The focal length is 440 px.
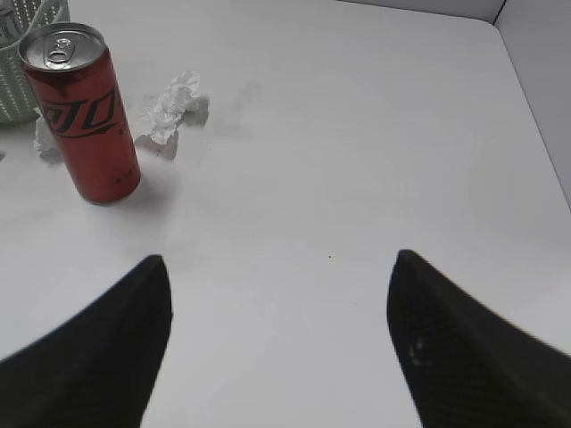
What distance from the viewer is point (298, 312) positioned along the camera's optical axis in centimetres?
33.0

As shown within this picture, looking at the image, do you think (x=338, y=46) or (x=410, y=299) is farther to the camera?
(x=338, y=46)

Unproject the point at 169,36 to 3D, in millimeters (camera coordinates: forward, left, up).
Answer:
(534, 142, 196)

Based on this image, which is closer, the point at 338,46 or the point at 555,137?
the point at 555,137

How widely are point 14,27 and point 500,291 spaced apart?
0.58m

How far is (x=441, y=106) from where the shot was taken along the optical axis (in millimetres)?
499

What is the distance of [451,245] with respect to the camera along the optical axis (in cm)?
38.1

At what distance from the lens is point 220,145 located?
430 millimetres

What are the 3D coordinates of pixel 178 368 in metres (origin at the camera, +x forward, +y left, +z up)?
(0.298, 0.073, -0.116)

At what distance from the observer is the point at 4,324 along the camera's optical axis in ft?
1.00

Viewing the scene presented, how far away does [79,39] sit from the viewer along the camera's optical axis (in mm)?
290

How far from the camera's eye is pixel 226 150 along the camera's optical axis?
42.7cm

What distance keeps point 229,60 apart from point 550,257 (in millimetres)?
388

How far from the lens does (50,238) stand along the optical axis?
35.0 cm

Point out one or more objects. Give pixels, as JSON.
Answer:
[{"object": "basket", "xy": [22, 85]}]

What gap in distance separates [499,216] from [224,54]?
13.68 inches

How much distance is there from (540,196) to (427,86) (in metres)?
0.18

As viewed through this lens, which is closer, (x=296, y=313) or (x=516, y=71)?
(x=296, y=313)
